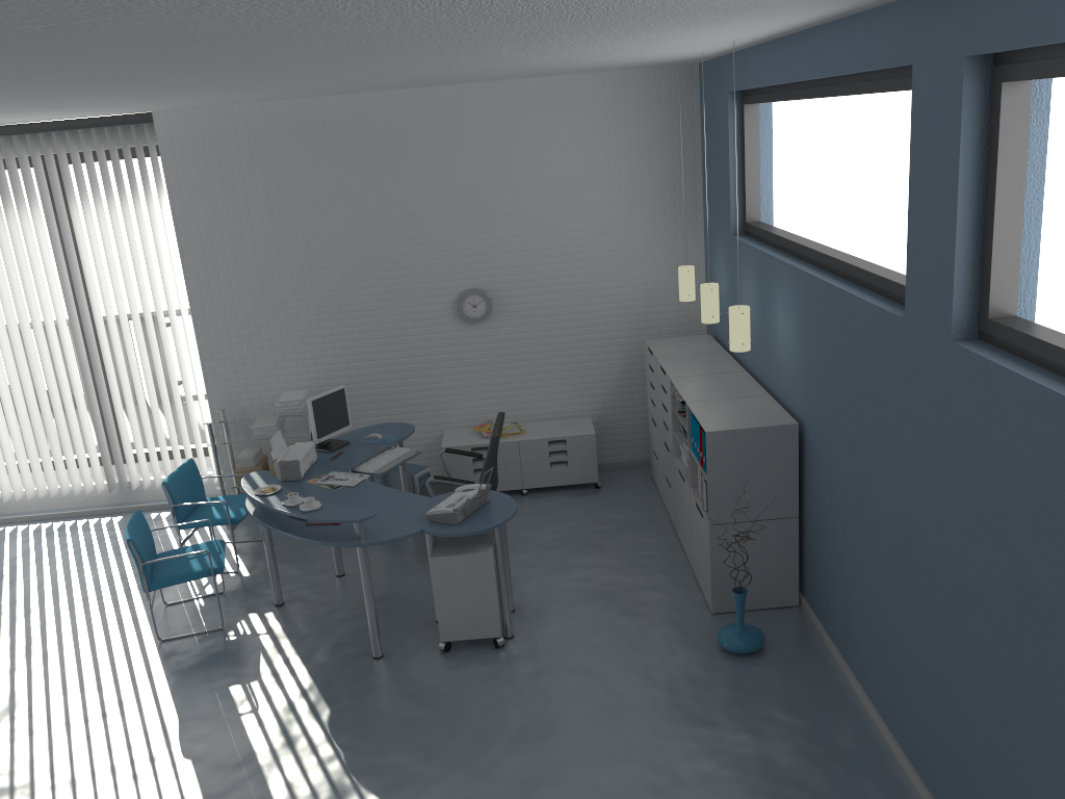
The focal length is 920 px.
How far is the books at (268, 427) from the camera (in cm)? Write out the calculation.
Edge pixels: (251, 426), (284, 426)
Physical span ≈ 26.9 cm
Span in pixels = 284 - 251 = 33 px
Depth = focal length * physical span / span in pixels = 920 * 26.9 / 33 = 749.9 cm
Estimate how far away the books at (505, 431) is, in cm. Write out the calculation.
Edge pixels: (479, 426), (523, 427)
Physical span ≈ 35.9 cm
Span in pixels = sqrt((523 - 479)^2 + (427 - 426)^2) = 44 px
Depth = focal length * physical span / span in pixels = 920 * 35.9 / 44 = 750.6 cm
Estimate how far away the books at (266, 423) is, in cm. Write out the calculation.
Edge pixels: (252, 425), (285, 424)
Physical span ≈ 26.4 cm
Span in pixels = sqrt((285 - 252)^2 + (425 - 424)^2) = 33 px
Depth = focal length * physical span / span in pixels = 920 * 26.4 / 33 = 736.0 cm
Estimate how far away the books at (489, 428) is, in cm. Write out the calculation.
Edge pixels: (473, 428), (524, 430)
Physical span ≈ 41.5 cm
Span in pixels = sqrt((524 - 473)^2 + (430 - 428)^2) = 51 px
Depth = focal length * physical span / span in pixels = 920 * 41.5 / 51 = 748.6 cm
